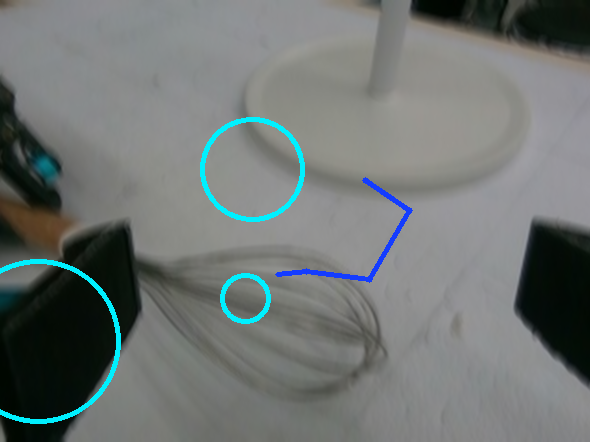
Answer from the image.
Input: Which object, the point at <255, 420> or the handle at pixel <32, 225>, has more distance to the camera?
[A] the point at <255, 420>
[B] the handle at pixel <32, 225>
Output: B
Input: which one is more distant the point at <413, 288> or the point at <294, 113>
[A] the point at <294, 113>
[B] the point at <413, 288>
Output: A
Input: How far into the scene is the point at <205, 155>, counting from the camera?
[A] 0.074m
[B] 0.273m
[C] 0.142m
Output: B
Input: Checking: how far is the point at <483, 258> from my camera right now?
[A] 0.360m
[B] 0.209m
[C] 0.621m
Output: B
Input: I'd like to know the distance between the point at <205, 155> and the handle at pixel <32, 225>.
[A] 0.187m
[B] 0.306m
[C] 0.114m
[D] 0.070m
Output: C
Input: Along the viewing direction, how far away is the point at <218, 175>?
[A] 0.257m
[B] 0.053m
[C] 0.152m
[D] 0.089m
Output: A
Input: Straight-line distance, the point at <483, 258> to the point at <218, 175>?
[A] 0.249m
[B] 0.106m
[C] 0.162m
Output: C
